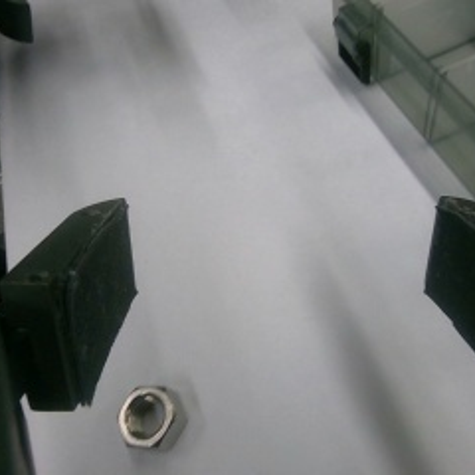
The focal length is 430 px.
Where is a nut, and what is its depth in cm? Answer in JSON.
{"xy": [151, 418], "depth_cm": 15.9}
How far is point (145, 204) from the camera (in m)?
0.21
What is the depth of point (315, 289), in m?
0.17
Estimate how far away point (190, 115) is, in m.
0.24
